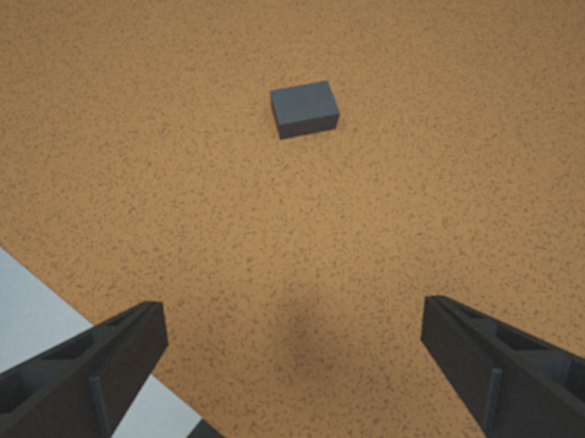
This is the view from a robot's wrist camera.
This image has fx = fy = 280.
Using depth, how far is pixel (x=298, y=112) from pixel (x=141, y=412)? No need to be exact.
120 centimetres
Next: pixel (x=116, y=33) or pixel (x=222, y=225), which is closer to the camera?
Pixel (x=222, y=225)
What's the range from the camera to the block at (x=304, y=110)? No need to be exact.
25 centimetres
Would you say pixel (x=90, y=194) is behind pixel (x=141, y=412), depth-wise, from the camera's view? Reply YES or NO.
NO
